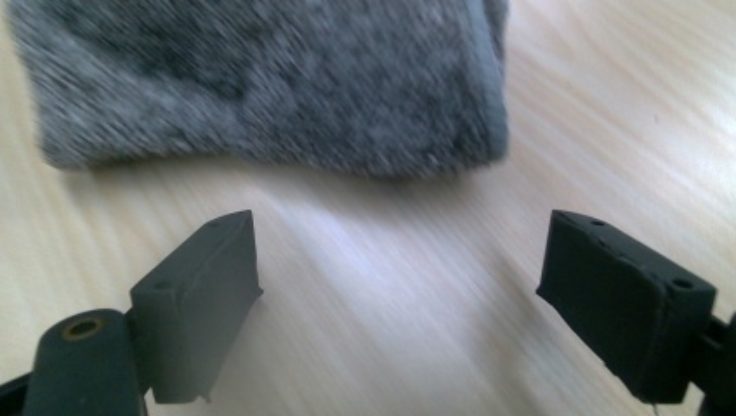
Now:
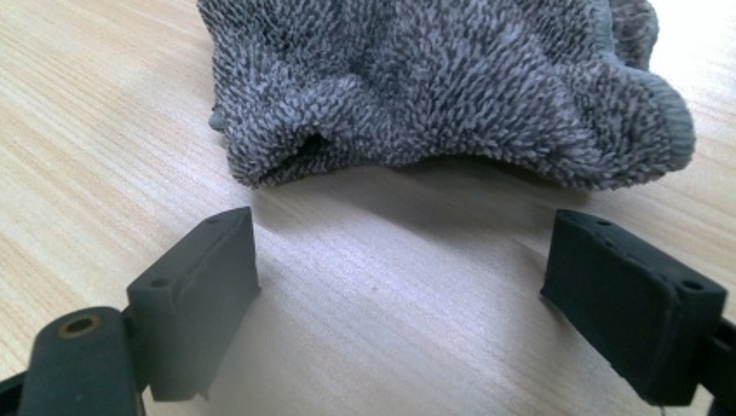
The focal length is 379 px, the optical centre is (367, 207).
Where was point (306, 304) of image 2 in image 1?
[438, 249]
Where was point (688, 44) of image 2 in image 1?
out of view
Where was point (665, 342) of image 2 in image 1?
on the gripper
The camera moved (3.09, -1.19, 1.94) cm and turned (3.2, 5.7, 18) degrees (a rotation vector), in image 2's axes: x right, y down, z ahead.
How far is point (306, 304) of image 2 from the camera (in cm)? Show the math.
In image 1: (438, 249)
Lens distortion: small
Corrected for the turn = (438, 249) rotated by (-3.2, -5.7, -18) degrees = (413, 251)
Disparity in x = 413 - 306 = 107 px
Pixels from centre = 413 - 367 = 46 px
Depth = (focal length * move right - pixels from centre * move ahead) / disparity = (379 * 3.09 - 46 * 1.94) / 107 = (1171.11 - 89.24) / 107 = 1081.87 / 107 = 10.1 cm
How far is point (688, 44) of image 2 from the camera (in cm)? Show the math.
In image 1: out of view, so can't triangulate
Depth by eye ~ 15.1 cm
